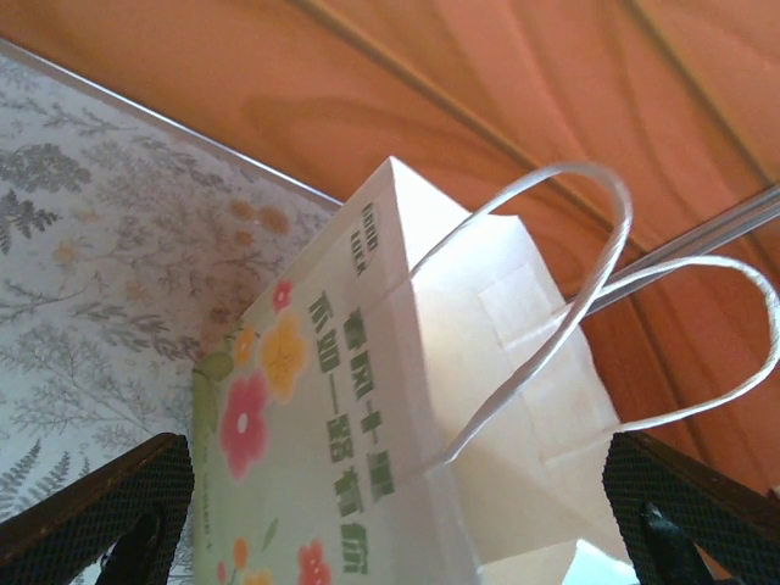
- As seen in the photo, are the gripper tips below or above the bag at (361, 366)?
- below
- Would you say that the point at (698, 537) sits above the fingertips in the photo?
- no
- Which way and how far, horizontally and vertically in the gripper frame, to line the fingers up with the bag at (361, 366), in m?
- 0.016 m left; 0.057 m down
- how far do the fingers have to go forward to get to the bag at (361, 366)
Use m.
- roughly 0.111 m
